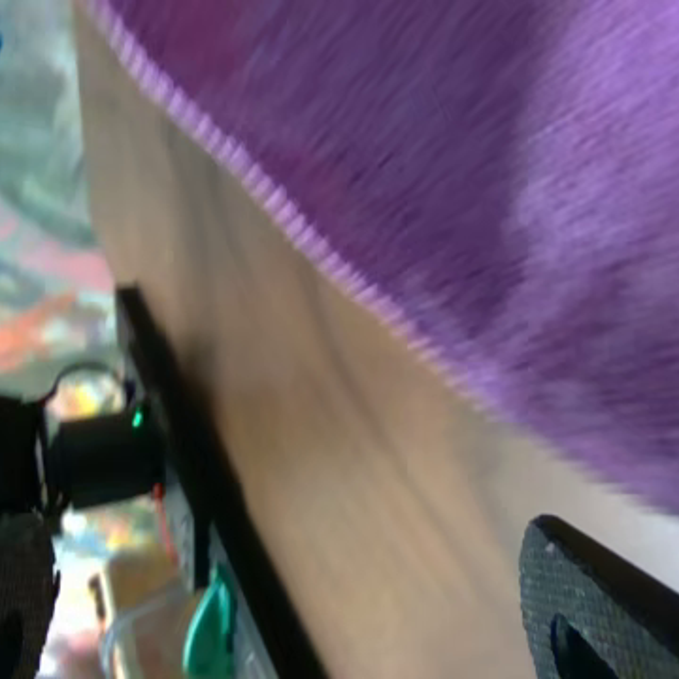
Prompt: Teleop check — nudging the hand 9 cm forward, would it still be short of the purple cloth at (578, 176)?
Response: no

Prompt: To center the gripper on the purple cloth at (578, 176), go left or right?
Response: My answer: right.

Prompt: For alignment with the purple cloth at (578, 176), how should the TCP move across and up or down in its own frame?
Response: You'd move 5.2 cm right and 5.2 cm up.

